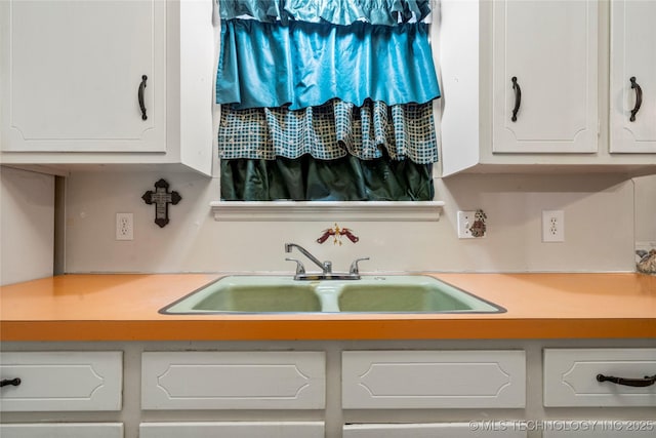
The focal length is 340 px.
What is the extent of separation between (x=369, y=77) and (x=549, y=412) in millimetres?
1262

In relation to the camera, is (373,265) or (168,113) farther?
(373,265)

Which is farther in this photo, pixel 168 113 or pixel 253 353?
pixel 168 113

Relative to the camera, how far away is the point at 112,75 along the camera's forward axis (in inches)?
43.2

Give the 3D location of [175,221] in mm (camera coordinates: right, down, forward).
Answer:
(-633, 9, 1430)

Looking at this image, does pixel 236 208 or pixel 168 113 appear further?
pixel 236 208

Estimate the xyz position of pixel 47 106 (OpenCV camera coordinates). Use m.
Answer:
(-0.89, -0.36, 1.09)

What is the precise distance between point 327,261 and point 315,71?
31.2 inches

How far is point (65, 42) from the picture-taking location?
3.57ft

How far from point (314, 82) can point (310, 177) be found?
0.39 meters

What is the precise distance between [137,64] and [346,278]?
1032 millimetres

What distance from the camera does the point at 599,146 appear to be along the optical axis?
1153mm

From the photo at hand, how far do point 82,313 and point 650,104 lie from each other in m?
1.80

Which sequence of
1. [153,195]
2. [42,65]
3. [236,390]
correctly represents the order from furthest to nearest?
[153,195] → [42,65] → [236,390]

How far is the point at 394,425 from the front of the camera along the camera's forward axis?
2.63ft

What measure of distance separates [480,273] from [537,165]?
50 cm

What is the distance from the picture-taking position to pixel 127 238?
1.42 metres

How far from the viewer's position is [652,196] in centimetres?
148

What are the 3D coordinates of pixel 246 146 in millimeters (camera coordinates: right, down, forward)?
(-336, -300, 1418)

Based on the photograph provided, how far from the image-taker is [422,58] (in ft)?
4.77

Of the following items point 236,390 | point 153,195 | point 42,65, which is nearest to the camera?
point 236,390

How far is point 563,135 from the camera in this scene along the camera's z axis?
1.14 meters

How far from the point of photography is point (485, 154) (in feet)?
3.75
